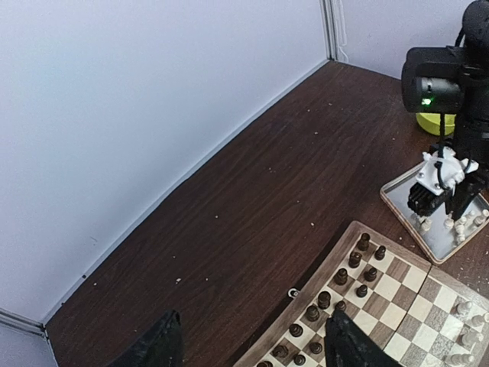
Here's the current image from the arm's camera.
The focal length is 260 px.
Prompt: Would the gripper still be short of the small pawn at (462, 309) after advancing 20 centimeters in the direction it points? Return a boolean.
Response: false

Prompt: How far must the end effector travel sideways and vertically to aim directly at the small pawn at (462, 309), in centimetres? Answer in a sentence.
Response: Aligning the claw with the small pawn at (462, 309) in the gripper frame takes 28.6 centimeters to the right and 16.0 centimeters down.

